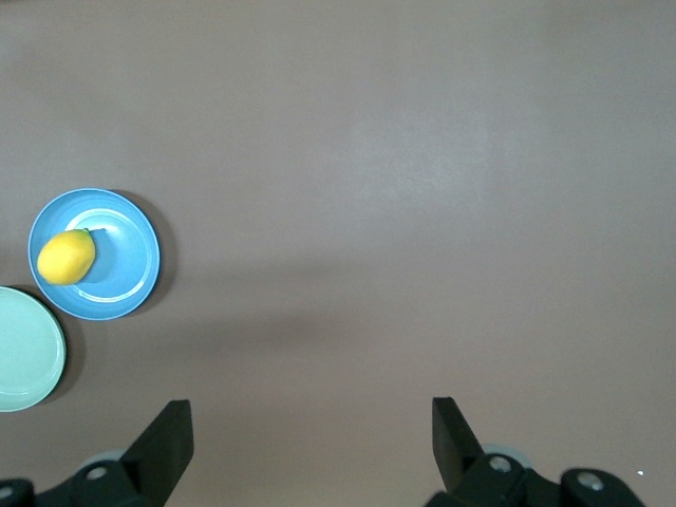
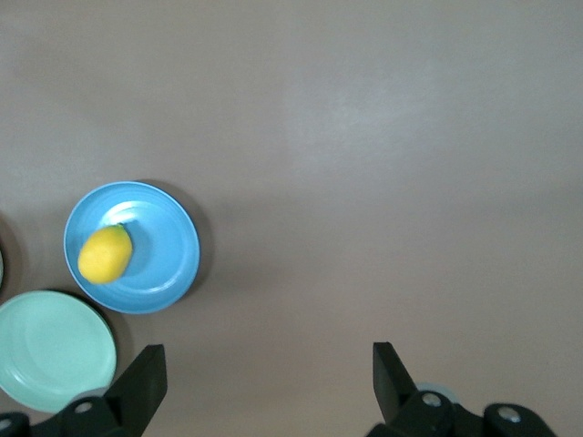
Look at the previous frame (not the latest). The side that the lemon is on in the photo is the left.
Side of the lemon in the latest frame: left.
